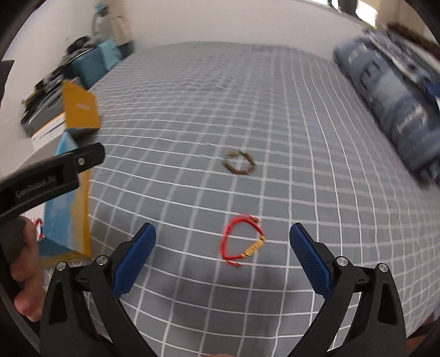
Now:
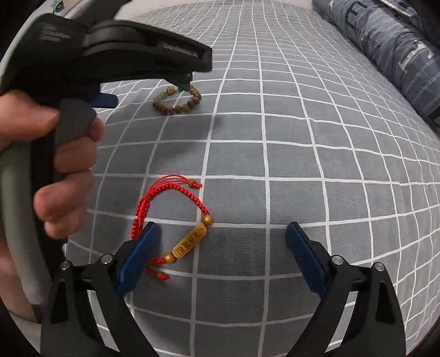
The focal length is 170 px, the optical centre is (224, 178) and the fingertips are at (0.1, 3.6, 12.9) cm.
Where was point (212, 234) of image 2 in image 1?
[264, 245]
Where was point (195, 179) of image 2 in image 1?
[256, 217]
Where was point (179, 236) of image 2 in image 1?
[248, 245]
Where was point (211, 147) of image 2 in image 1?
[264, 200]
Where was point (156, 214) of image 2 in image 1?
[235, 233]
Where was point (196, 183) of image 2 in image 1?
[256, 220]
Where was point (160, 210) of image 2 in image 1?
[237, 231]
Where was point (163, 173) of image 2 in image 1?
[237, 212]
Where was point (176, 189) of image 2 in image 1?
[246, 222]
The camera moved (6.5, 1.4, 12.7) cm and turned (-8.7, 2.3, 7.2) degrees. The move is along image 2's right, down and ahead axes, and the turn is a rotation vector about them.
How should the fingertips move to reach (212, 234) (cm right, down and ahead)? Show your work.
Match in image 1: (264, 245)
Lens distortion: too large to triangulate
Depth ≈ 11.2 cm
Right of the camera = (x − centre x) × depth / focal length = (212 − 224) × 11.2 / 170 = -0.8 cm
Down from the camera = (y − centre y) × depth / focal length = (234 − 178) × 11.2 / 170 = 3.7 cm
Offset = (right, down, depth) − fingertips = (-0.8, 3.7, 11.2) − (0.1, 3.6, 12.9) = (-0.9, 0.1, -1.7) cm
Between the fingers? yes
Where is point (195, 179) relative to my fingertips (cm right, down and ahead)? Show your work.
Match in image 1: (256, 217)
Lens distortion: small
Without the rotation = (256, 217) rotated by (8.7, -2.3, -7.2) degrees = (251, 187)
Parallax in x = 251 − 195 = 56 px
Pixels from centre = 251 − 224 = 27 px
Depth = (focal length × move right − pixels from centre × move ahead) / parallax = (170 × 6.5 − 27 × 12.7) / 56 = (1105 − 342.9) / 56 = 762.1 / 56 = 13.6 cm
Right of the camera = (x − centre x) × depth / focal length = (195 − 224) × 13.6 / 170 = -2.3 cm
Down from the camera = (y − centre y) × depth / focal length = (179 − 178) × 13.6 / 170 = 0.1 cm
Offset = (right, down, depth) − fingertips = (-2.3, 0.1, 13.6) − (0.1, 3.6, 12.9) = (-2.4, -3.5, 0.7) cm
Between the fingers? no
